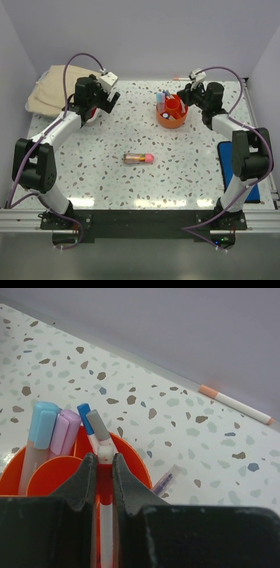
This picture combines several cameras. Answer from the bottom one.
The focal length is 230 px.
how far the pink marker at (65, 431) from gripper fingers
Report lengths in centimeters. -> Looks like 8.0cm.
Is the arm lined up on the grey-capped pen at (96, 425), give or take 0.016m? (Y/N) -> N
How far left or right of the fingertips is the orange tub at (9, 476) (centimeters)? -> It's 9.6cm to the left.
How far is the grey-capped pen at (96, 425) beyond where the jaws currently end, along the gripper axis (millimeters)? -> 63mm along the approach axis.
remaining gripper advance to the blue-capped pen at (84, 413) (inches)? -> Something like 2.9in.
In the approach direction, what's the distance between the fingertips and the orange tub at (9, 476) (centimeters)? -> Around 3.0cm to go.
